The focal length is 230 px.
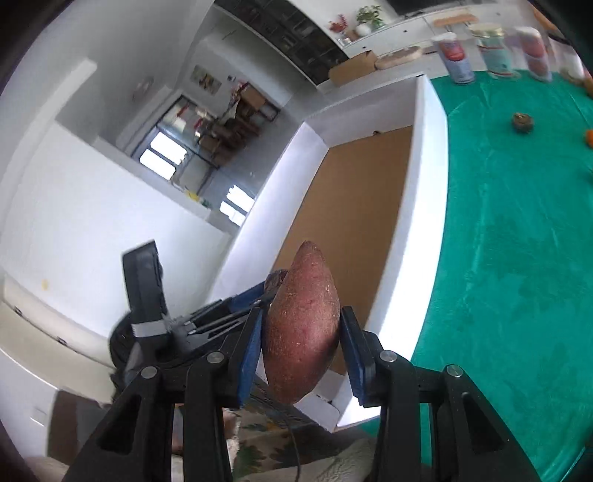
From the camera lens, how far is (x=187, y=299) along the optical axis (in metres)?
1.931

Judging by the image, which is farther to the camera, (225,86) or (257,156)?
(225,86)

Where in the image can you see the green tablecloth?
[519, 230]

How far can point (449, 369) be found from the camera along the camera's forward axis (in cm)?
6.1

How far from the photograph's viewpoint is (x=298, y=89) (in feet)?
11.869

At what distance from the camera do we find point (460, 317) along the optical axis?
0.562 feet

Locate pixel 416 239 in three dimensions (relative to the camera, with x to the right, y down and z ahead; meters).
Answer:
(0.087, -0.011, 0.156)

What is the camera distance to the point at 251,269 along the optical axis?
38.6 centimetres

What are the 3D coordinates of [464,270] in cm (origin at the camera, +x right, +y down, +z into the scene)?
(16.8, 1.6, 18.8)

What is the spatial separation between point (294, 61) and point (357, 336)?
3647 millimetres

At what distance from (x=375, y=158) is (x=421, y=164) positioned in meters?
0.209

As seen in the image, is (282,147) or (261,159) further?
(261,159)

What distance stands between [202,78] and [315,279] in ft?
16.763

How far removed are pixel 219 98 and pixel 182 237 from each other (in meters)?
3.645

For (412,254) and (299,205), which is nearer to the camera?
(412,254)

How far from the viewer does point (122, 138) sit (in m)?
3.234

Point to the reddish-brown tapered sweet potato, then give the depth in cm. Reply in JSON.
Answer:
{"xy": [302, 326], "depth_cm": 9.3}

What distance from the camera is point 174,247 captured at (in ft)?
5.772

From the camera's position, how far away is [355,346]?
8.3 centimetres
